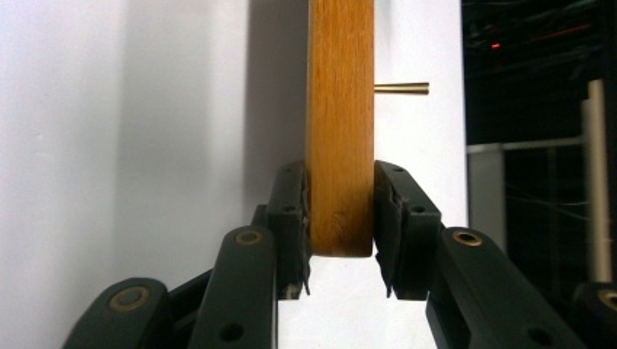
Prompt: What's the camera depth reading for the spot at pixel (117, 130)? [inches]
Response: Approx. 4.8 inches.

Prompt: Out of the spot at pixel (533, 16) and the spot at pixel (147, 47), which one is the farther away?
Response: The spot at pixel (533, 16).

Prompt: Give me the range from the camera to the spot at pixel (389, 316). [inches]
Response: Approx. 10.5 inches.

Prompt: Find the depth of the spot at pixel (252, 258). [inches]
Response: Approx. 2.5 inches.

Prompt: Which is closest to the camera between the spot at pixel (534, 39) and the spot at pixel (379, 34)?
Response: The spot at pixel (379, 34).

